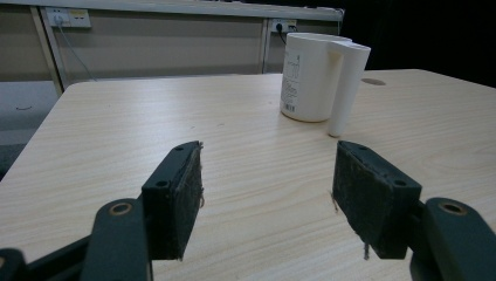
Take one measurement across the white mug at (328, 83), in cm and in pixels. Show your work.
Actual size: about 8.9 cm
Edges: (283, 68), (355, 92)
Apparent size = sqrt((355 - 283)^2 + (92 - 68)^2) = 76 px
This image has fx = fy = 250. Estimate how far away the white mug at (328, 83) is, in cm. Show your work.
Depth = focal length * actual size / apparent size = 250 * 8.9 / 76 = 29.3 cm
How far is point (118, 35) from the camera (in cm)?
132.9
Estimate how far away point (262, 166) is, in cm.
23.3
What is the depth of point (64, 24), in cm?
119.4
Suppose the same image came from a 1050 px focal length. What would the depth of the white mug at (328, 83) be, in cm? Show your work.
Depth = focal length * actual size / apparent size = 1050 * 8.9 / 76 = 123.0 cm
